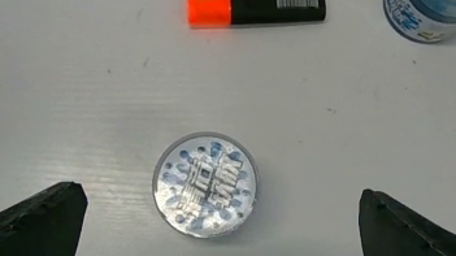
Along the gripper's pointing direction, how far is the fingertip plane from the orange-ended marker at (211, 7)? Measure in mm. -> 231 millimeters
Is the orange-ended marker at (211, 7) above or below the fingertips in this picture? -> Above
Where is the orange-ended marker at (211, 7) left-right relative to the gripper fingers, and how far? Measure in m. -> Left by 0.017 meters
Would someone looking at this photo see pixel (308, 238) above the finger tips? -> No
